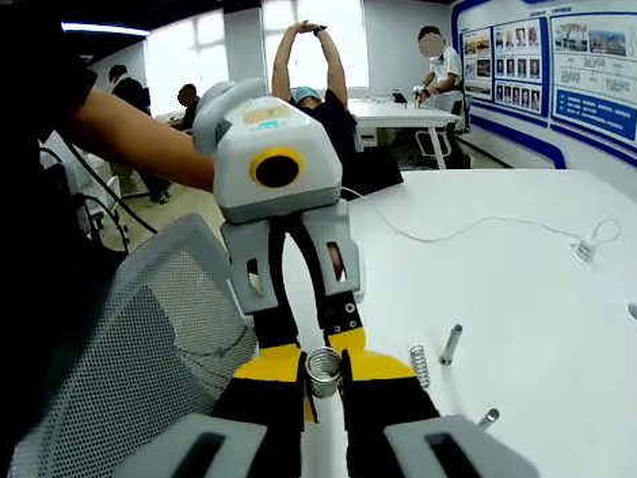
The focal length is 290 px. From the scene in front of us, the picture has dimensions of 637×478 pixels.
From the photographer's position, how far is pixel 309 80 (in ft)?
13.208

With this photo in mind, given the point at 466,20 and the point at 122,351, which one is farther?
the point at 466,20

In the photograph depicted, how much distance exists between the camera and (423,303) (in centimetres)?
36.9

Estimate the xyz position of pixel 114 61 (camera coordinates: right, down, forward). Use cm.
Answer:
(-401.3, -330.0, 365.2)

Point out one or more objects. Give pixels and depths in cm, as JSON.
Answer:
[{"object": "white table", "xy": [565, 287], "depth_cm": 32.9}, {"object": "loose spring", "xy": [420, 364], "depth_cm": 28.4}]

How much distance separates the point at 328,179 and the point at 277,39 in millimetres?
4761

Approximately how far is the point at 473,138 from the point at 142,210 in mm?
4633

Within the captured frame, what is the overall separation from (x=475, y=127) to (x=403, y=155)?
2100 mm

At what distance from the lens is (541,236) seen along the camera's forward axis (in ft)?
1.507

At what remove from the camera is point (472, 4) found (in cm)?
256.3

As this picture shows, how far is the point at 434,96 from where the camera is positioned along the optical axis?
94.38 inches

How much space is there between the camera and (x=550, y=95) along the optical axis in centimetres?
181.5

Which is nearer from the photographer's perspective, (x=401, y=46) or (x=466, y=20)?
(x=466, y=20)

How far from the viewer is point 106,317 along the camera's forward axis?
0.209 metres

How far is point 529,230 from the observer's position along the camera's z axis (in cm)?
48.2

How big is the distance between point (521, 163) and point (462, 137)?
1.624 meters

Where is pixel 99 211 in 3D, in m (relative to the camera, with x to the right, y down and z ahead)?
(-1.760, -0.175, 1.797)
